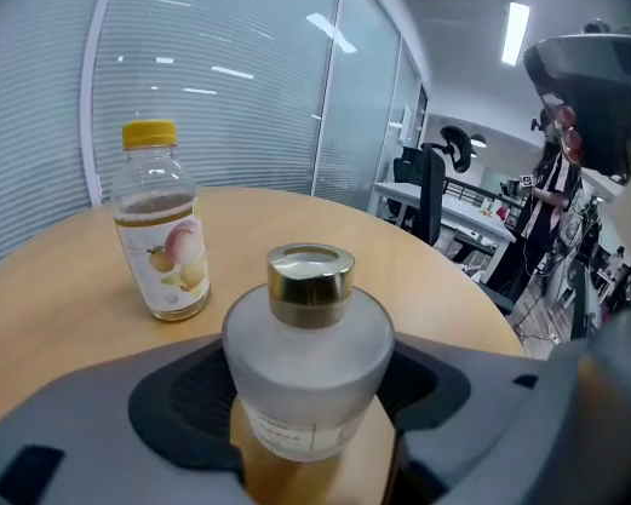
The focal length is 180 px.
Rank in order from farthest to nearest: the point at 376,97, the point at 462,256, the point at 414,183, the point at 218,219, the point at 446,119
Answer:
1. the point at 446,119
2. the point at 414,183
3. the point at 376,97
4. the point at 462,256
5. the point at 218,219

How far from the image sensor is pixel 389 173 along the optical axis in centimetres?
214.4

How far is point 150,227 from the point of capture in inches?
3.85

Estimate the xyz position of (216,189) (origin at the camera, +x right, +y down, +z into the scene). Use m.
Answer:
(-0.350, -0.222, 0.573)

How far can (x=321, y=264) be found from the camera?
7.3 cm

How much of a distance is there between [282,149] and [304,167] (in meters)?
0.206

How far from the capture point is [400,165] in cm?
191.5

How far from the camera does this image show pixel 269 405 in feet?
0.234

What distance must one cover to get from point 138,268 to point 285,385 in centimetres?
13.7

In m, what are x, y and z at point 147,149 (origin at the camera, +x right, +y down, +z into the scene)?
(-0.112, -0.069, 0.084)

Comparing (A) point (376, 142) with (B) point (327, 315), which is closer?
(B) point (327, 315)

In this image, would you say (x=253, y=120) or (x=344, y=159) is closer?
(x=253, y=120)

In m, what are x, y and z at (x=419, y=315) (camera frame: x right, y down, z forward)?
(0.133, 0.081, 0.211)

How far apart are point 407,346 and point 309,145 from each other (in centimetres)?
112.1

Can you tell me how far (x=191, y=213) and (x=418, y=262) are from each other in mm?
367

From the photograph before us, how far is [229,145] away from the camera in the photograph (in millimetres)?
640

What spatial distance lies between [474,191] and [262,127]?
4191 mm

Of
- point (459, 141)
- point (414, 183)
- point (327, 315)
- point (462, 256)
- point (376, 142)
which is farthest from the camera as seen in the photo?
point (414, 183)

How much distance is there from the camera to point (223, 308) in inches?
6.91

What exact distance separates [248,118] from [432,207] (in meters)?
0.832

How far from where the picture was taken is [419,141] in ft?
9.217

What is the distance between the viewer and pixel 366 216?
541 millimetres
